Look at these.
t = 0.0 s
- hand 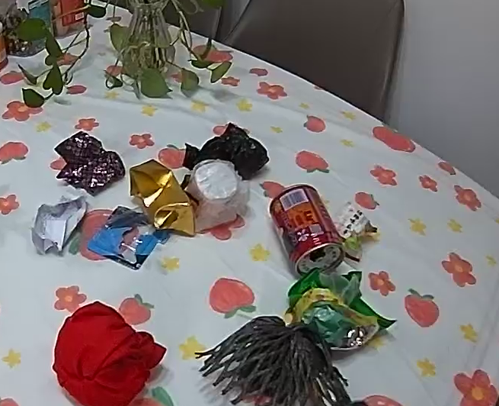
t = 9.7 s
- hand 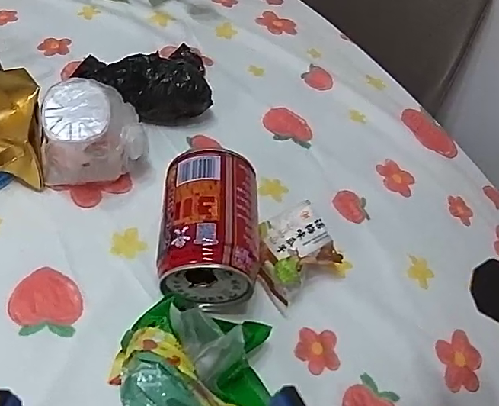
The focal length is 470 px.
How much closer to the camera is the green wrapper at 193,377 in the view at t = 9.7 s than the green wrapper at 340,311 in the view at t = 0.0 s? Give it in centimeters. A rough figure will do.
22
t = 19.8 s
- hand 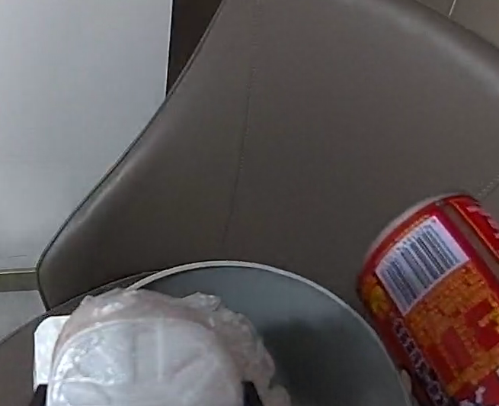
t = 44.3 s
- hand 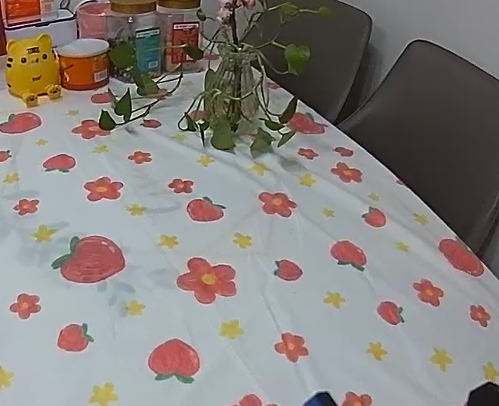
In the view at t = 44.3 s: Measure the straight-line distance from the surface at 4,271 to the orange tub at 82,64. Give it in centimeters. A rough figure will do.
50
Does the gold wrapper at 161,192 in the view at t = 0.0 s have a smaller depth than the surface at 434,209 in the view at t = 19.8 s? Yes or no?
No.
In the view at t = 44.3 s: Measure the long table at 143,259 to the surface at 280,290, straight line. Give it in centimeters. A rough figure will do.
16
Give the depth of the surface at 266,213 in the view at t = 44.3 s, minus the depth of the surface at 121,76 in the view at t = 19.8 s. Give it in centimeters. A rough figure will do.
-11
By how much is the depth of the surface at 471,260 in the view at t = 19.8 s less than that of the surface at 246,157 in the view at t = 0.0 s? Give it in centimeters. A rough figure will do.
48
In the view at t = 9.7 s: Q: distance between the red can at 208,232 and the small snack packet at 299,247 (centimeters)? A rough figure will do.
8
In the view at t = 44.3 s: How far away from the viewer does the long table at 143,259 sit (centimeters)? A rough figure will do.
53
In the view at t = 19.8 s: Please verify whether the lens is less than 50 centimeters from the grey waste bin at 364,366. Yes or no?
Yes.
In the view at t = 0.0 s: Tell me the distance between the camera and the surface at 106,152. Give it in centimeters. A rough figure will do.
59
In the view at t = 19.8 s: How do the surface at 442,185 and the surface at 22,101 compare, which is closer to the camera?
surface at 442,185
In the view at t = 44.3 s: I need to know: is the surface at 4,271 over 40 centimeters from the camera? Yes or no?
Yes.
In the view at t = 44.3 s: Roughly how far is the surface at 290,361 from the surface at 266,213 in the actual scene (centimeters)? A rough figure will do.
23
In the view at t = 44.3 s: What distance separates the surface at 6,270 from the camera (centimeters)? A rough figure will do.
48
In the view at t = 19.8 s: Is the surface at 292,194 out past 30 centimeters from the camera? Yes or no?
Yes.
